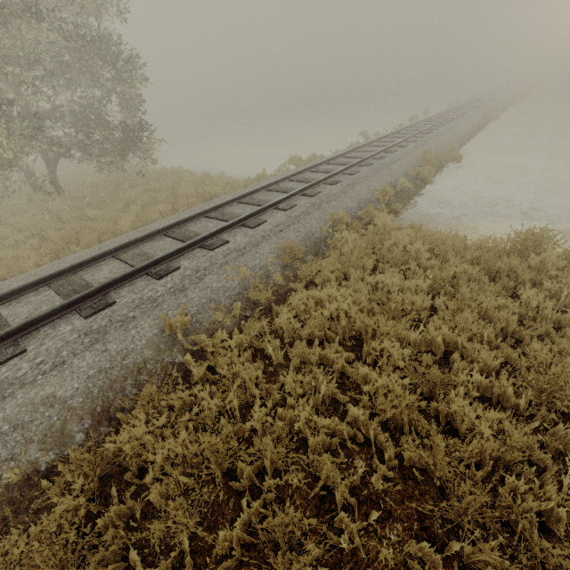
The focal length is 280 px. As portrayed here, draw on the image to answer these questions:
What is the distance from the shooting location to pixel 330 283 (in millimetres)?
5938

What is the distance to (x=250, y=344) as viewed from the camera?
16.1ft

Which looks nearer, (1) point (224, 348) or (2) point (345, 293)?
(1) point (224, 348)

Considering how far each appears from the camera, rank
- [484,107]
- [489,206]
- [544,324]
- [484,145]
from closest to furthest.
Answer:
[544,324] < [489,206] < [484,145] < [484,107]

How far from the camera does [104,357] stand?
169 inches

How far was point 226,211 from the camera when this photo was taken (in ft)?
28.5

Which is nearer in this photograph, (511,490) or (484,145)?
(511,490)

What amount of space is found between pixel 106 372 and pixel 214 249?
135 inches

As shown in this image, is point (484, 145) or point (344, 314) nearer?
point (344, 314)

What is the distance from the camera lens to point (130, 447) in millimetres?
3113

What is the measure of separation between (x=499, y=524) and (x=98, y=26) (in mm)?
16704

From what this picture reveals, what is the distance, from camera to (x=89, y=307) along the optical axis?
5.05 metres

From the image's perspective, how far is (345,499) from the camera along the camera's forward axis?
2969mm

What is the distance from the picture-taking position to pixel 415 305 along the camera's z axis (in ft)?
15.1

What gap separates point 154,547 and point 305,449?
1760mm

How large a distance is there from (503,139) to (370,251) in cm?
2136

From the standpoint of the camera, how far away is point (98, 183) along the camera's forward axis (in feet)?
48.5

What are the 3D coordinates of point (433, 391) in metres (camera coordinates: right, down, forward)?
(1.95, 1.40, 3.74)

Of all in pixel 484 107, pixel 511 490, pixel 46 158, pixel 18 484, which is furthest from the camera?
pixel 484 107

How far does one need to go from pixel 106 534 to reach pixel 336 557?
2.16 metres

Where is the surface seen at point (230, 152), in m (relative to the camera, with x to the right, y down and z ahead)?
(-4.70, -11.34, 24.44)

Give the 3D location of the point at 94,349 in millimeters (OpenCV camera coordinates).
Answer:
(-2966, 1007, 4445)
